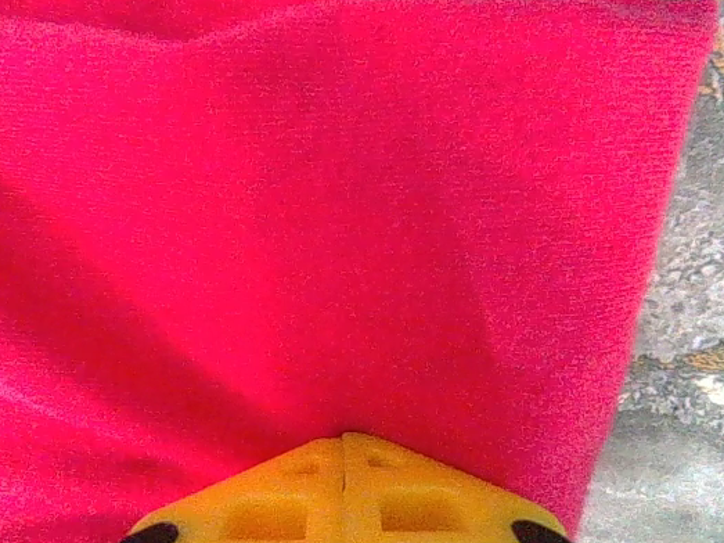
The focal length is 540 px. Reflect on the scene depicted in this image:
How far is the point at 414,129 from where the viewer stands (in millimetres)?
75

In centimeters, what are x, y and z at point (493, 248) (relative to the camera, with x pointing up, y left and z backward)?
(0.3, -1.9, -7.8)

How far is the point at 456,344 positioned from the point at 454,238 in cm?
1.7

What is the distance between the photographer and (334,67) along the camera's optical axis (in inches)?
2.87

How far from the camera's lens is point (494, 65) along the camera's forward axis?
2.83 inches

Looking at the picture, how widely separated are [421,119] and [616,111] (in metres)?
0.026

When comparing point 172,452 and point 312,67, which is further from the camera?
point 172,452

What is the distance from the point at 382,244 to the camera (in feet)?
0.266

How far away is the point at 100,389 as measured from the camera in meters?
0.092

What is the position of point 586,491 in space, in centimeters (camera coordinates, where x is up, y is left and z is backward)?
(-3.7, -3.7, -9.2)

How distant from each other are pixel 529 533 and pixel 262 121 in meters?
0.062

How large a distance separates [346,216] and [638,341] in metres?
0.050

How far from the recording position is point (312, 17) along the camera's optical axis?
7.1cm

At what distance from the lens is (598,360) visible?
82mm

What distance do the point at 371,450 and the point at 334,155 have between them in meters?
0.045

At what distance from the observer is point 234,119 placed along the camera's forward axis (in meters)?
0.076

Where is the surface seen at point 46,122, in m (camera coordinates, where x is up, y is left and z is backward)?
(0.023, 0.048, -0.079)

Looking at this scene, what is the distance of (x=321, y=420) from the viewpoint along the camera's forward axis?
9.2 cm

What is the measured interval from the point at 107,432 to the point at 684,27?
0.108 meters
